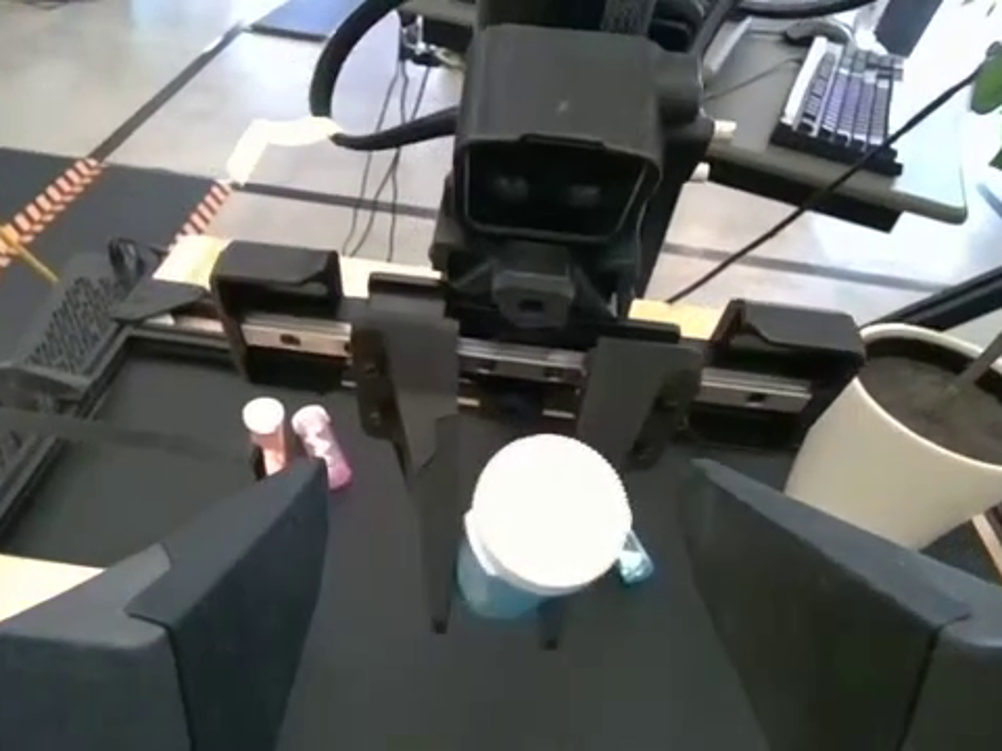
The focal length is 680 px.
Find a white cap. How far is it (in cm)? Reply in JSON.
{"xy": [550, 514], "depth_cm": 10.4}
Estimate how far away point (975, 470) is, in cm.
38.7
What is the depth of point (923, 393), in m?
0.460
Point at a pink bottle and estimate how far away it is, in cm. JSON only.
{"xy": [314, 428], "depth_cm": 51.2}
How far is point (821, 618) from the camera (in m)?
0.072
